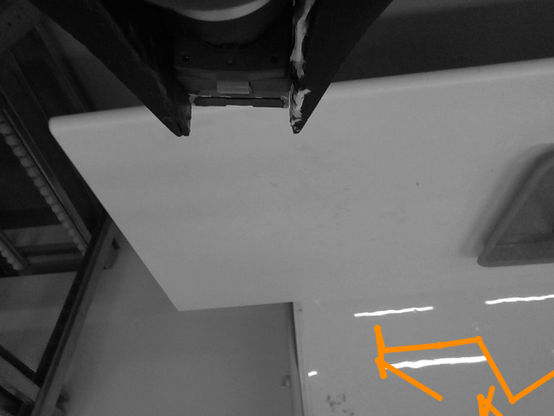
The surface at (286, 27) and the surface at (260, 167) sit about 15.7 inches from each other.
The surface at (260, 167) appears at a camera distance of 18.8 inches.
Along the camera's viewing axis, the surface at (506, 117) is 16.9 inches out.
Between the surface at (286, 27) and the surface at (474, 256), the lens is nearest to the surface at (286, 27).
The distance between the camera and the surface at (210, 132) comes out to 17.1 inches.
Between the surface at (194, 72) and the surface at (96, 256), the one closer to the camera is the surface at (194, 72).
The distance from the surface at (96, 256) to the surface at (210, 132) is 35.6 inches.
